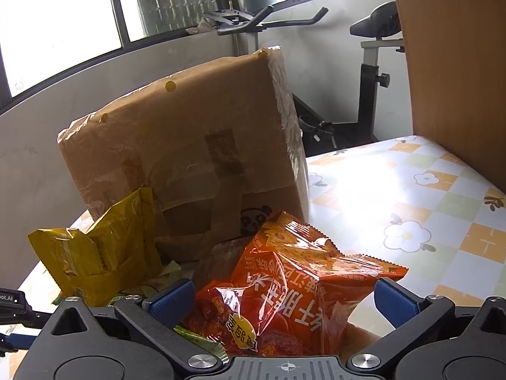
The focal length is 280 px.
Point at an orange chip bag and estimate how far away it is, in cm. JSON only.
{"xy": [288, 299], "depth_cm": 16.2}
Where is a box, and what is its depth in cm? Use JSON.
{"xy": [209, 135], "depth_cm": 26.0}
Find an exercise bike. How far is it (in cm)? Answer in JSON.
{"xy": [321, 136], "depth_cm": 92.4}
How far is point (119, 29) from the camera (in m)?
1.01
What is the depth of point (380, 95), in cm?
113.2
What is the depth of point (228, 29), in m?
0.88
